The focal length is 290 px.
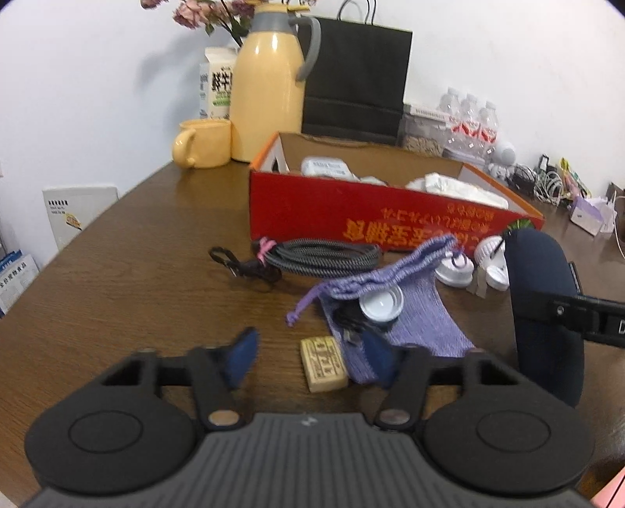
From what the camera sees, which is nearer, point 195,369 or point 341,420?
point 341,420

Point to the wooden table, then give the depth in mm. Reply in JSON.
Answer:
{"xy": [116, 281], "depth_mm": 208}

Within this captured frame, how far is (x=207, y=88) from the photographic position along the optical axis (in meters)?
0.495

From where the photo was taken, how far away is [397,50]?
49.7cm

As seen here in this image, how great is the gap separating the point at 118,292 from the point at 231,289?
96mm

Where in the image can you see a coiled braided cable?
[312, 259]

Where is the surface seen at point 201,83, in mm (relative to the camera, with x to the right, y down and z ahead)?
(-234, -381, 510)

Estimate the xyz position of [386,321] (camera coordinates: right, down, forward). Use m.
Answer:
(0.050, 0.039, 0.184)

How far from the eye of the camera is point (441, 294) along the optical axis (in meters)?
0.239

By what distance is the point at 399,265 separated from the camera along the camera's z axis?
0.563 feet

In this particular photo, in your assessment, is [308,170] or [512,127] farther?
[512,127]

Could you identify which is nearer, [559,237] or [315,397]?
[315,397]

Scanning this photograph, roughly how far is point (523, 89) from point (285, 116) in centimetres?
75.0

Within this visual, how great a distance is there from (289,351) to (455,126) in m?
0.737

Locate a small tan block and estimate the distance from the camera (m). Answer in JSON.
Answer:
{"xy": [324, 364], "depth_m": 0.157}

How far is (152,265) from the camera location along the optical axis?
0.761 ft

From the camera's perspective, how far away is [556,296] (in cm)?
12.9

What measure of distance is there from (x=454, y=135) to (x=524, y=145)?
1.008 feet

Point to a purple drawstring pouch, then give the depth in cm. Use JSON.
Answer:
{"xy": [422, 311], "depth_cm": 20.5}

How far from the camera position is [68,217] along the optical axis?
0.830m

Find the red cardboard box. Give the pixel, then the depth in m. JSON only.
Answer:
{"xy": [351, 218], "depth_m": 0.259}

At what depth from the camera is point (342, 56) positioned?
1.715 ft
